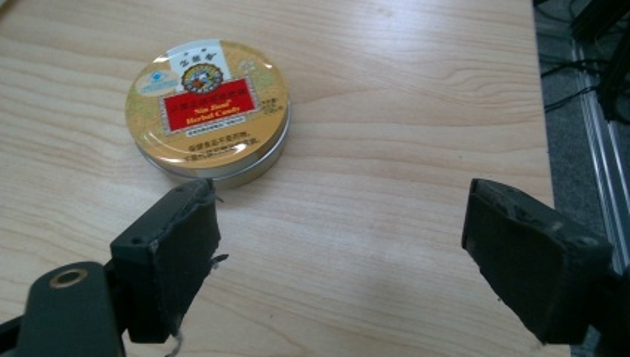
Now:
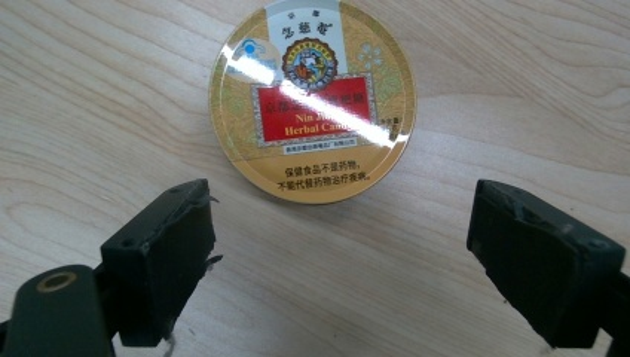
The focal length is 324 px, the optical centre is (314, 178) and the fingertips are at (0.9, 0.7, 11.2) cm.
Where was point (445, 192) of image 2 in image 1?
[346, 164]
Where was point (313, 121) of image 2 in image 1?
[208, 111]
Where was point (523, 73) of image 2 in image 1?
[382, 74]
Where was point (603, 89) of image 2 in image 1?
[446, 74]
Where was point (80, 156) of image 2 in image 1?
[21, 194]
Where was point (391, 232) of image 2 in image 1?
[307, 205]
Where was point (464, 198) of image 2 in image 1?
[365, 166]
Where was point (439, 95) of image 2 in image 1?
[320, 99]
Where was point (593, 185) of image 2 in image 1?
[469, 136]
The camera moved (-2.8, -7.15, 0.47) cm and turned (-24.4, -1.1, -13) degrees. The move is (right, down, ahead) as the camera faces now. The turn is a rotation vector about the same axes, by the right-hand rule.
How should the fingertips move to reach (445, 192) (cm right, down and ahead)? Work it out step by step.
Same point in image 1: (346, 164)
Lens distortion: small
Without the rotation = (346, 164) rotated by (24.4, 1.1, 13) degrees = (376, 25)
Parallax in y = 25 − 192 = -167 px
Pixels from centre = 25 − 178 = -153 px
Depth = (focal length × move down − pixels from centre × move ahead) ÷ parallax = (324 × (-7.15) − (-153) × 0.47) ÷ (-167) = (-2316.6 − (-71.91)) ÷ (-167) = -2244.69 ÷ (-167) = 13.4 cm
Right of the camera = (x − centre x) × depth ÷ focal length = (445 − 314) × 13.4 ÷ 324 = 5.4 cm
Down from the camera = (y − centre y) × depth ÷ focal length = (192 − 178) × 13.4 ÷ 324 = 0.6 cm
Offset = (right, down, depth) − fingertips = (5.4, 0.6, 13.4) − (0.9, 0.7, 11.2) = (4.5, -0.1, 2.2) cm
Is that point where the fingertips would close? no
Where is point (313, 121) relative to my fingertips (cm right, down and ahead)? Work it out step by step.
Same point in image 1: (208, 111)
Lens distortion: small
Without the rotation = (208, 111) rotated by (24.4, 1.1, 13) degrees = (231, -85)
Parallax in y = -85 − 121 = -206 px
Pixels from centre = -85 − 178 = -263 px
Depth = (focal length × move down − pixels from centre × move ahead) ÷ parallax = (324 × (-7.15) − (-263) × 0.47) ÷ (-206) = (-2316.6 − (-123.61)) ÷ (-206) = -2192.99 ÷ (-206) = 10.6 cm
Right of the camera = (x − centre x) × depth ÷ focal length = (313 − 314) × 10.6 ÷ 324 = 0.0 cm
Down from the camera = (y − centre y) × depth ÷ focal length = (121 − 178) × 10.6 ÷ 324 = -1.9 cm
Offset = (right, down, depth) − fingertips = (0.0, -1.9, 10.6) − (0.9, 0.7, 11.2) = (-0.9, -2.6, -0.6) cm
Is that point where the fingertips would close? no
